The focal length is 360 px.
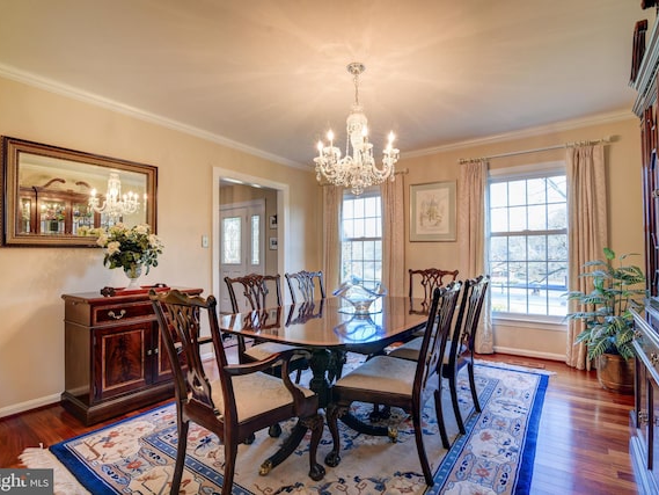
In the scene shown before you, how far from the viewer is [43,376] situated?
2844 mm

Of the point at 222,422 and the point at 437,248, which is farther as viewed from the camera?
the point at 437,248

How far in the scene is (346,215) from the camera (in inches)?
212

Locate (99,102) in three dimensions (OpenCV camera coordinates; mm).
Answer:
(-1977, -1246, 3143)

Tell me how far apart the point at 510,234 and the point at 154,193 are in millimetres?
3856

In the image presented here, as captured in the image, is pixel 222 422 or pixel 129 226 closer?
pixel 222 422

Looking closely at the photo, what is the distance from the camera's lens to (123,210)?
3.30 meters

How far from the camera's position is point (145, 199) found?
3460 millimetres

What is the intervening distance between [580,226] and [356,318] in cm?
269

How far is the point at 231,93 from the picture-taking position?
118 inches

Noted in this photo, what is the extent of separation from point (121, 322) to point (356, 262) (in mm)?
3230

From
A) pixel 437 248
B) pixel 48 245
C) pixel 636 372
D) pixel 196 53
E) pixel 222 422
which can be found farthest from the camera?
pixel 437 248

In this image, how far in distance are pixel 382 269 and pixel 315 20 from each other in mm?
3331

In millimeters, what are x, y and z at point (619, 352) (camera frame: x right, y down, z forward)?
(2426, 882, 2873)

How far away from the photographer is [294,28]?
2.13 metres

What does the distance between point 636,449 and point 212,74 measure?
11.7 ft

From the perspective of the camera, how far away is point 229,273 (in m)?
6.59

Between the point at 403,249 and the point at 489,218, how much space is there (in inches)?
44.8

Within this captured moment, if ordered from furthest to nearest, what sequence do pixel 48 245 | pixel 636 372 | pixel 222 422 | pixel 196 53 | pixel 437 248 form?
pixel 437 248 → pixel 48 245 → pixel 196 53 → pixel 636 372 → pixel 222 422

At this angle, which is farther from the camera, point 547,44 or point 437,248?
point 437,248

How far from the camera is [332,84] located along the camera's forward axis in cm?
280

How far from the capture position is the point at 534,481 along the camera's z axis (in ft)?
5.83

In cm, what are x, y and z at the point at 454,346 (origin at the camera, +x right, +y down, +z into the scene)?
(80, 62, 222)
